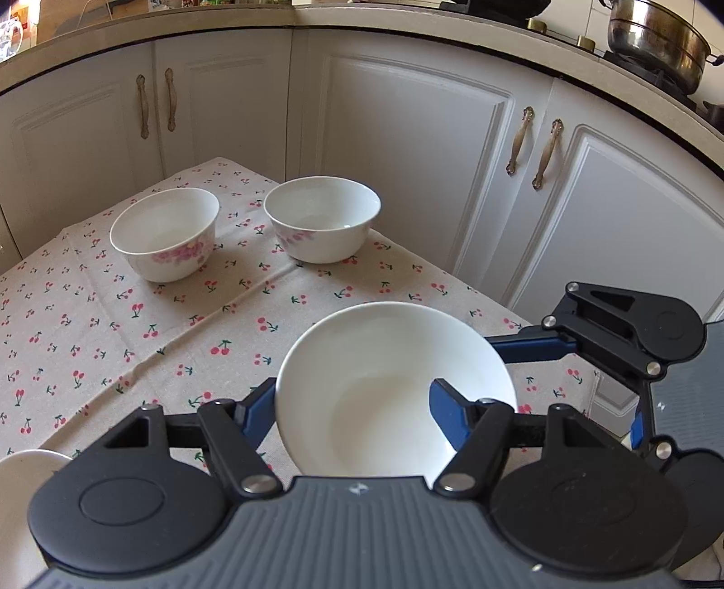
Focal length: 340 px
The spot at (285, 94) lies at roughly seventy-six centimetres from the camera.
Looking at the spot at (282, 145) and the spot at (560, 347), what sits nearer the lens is the spot at (560, 347).
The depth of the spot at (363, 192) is thirty-three centimetres.
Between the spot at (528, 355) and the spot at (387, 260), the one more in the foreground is the spot at (528, 355).
